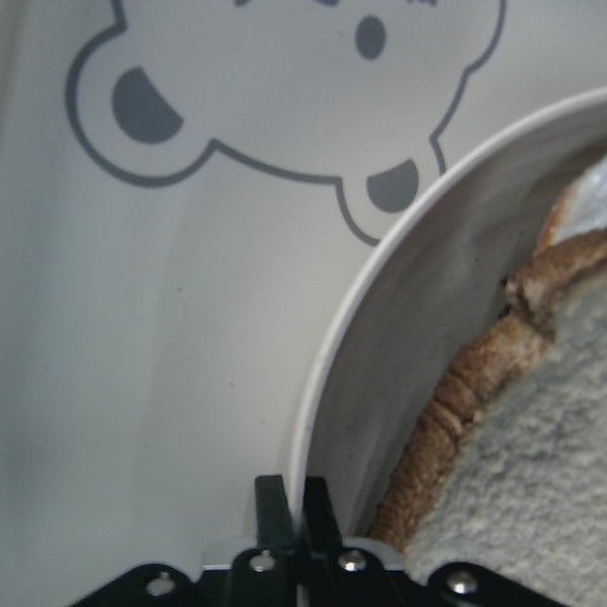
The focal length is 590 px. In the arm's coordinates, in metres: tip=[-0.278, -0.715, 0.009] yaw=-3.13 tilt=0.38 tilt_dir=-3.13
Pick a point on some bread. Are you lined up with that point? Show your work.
Bread: at (519, 477)
Going straight down, the gripper lands at: (287, 516)
Gap right in the image ≈ 0.061 m
Gap up in the image ≈ 0.008 m
Image right, in the arm's axes = (cos(yaw), sin(yaw)) = (cos(-3.13), sin(-3.13)) = (-1.000, -0.012)
Image up, in the arm's axes = (-sin(yaw), cos(yaw)) = (0.012, -1.000)
Move = gap right * image right + gap up * image up = 0.061 * (-1.000, -0.012) + 0.008 * (0.012, -1.000) = (-0.061, -0.009) m
Target = tip + move = (-0.278, -0.715) + (-0.061, -0.009) = (-0.339, -0.724) m
Length of the move = sqrt((-0.061)^2 + (-0.009)^2) = 0.062 m
Lined up (within 0.02 m)? 0.062 >= 0.02, so no
